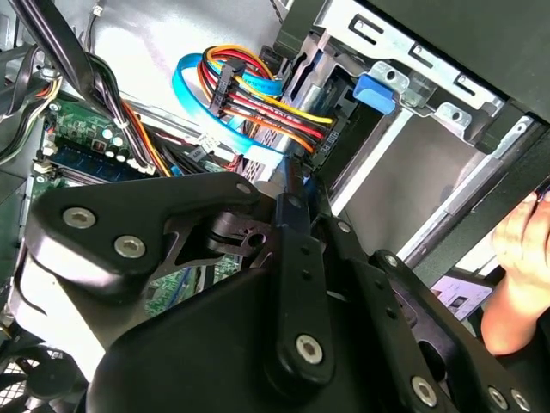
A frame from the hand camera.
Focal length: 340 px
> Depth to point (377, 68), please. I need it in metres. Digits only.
0.130
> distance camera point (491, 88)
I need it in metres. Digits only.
0.125
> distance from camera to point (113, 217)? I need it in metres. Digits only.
0.078
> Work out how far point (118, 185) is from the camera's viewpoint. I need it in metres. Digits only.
0.087
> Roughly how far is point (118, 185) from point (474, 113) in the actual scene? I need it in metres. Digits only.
0.139
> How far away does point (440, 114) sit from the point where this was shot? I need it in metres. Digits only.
0.143
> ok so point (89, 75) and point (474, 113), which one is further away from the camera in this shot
point (89, 75)
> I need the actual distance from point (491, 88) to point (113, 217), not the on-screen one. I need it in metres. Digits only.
0.135
